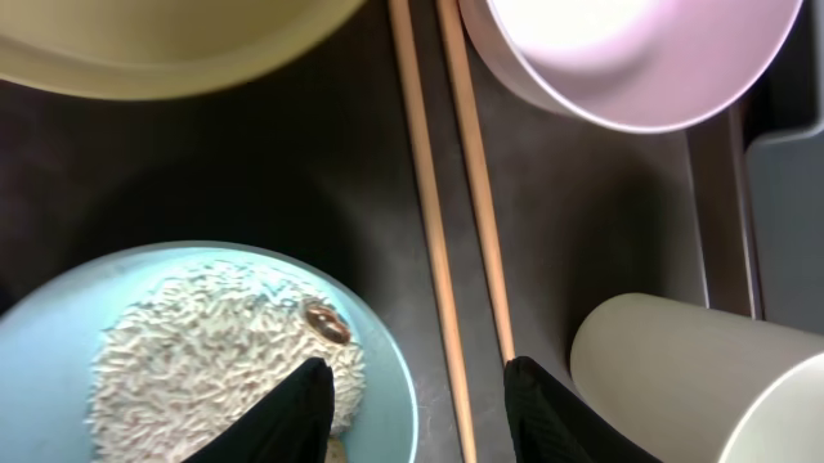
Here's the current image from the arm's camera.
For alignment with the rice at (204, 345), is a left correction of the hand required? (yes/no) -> Yes.
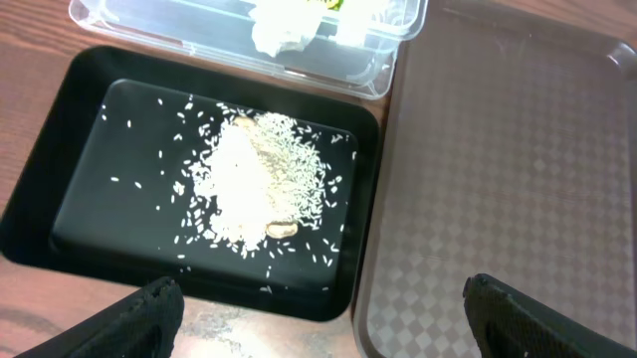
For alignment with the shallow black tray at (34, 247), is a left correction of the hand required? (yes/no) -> Yes.
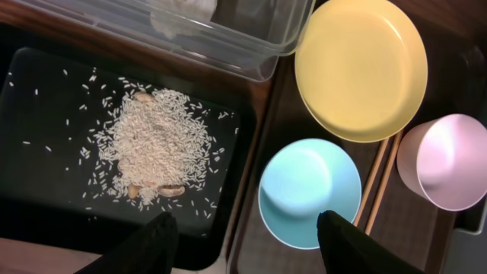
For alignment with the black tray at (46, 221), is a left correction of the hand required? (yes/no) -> Yes.
